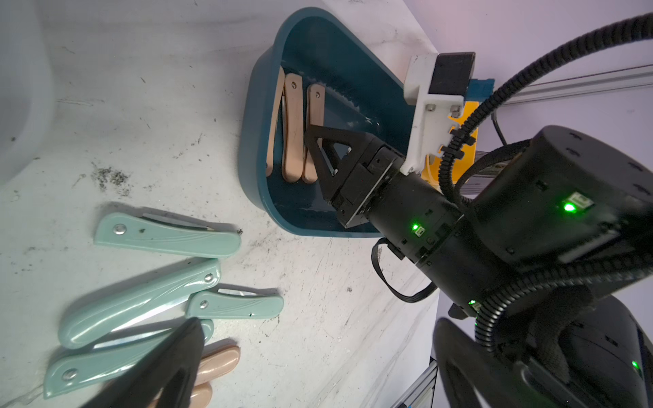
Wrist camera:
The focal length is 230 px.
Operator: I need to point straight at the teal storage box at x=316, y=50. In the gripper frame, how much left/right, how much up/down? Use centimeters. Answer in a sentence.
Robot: The alignment correction needed for the teal storage box at x=316, y=50 in the gripper's own frame is 0.4 centimetres to the left and 10.9 centimetres up.
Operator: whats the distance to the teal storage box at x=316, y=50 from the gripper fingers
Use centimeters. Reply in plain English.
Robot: Straight-line range from the fingertips to the teal storage box: 21.9 centimetres.
